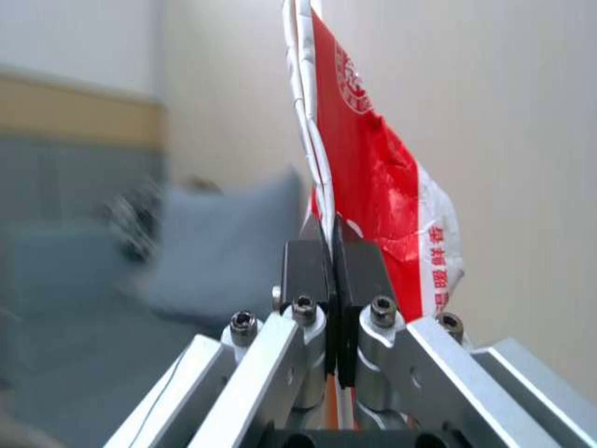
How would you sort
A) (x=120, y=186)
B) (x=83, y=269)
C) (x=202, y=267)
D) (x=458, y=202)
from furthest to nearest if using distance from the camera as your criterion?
(x=120, y=186) > (x=83, y=269) > (x=202, y=267) > (x=458, y=202)

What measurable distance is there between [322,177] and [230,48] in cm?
118.3

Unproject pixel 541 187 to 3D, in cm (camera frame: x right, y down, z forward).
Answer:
(47.7, -5.3, 58.2)

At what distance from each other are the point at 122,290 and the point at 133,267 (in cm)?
45.0

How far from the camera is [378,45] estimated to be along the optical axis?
0.781m

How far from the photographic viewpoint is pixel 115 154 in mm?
1664

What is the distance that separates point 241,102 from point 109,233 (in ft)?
2.949

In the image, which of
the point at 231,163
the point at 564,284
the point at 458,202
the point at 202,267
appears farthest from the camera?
the point at 231,163

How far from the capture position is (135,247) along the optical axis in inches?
61.21

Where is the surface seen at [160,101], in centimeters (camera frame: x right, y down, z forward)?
(-71.3, -47.8, 157.9)

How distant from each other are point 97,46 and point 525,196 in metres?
1.919

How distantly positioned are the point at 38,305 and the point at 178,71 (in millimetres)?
913

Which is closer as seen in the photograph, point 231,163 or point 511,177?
point 511,177

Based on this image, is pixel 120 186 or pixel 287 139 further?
pixel 120 186

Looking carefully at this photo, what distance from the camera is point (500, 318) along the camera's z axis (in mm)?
645

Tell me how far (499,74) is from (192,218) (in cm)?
92.1

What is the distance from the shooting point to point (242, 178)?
1180mm

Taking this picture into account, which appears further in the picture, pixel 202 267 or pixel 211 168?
pixel 211 168

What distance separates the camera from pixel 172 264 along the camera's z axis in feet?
3.315

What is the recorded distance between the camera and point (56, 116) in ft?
4.884

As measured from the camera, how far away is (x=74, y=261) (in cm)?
141.8

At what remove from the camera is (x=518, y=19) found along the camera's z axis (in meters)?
0.586

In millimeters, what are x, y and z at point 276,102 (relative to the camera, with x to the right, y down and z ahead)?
(-72, -310, 1038)
